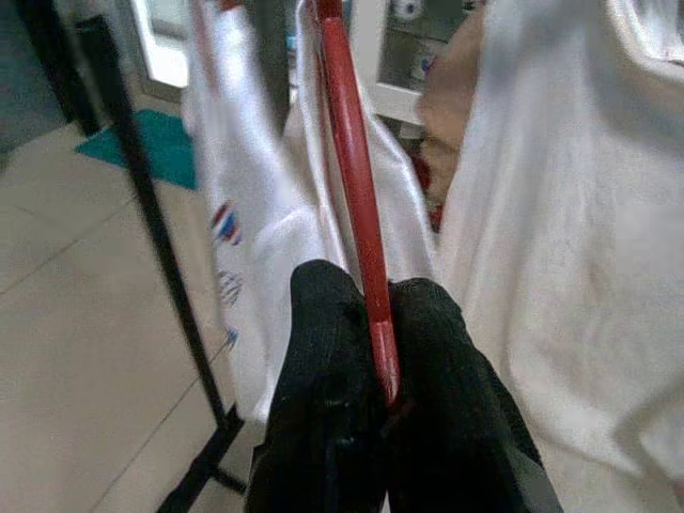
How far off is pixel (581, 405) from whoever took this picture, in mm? 280 mm
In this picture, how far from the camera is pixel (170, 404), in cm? 86.5 cm
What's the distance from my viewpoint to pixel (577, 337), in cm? 27.2 cm
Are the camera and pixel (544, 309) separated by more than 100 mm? Yes
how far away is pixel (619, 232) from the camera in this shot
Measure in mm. 233 mm
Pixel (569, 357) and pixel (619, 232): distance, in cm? 9.3 cm
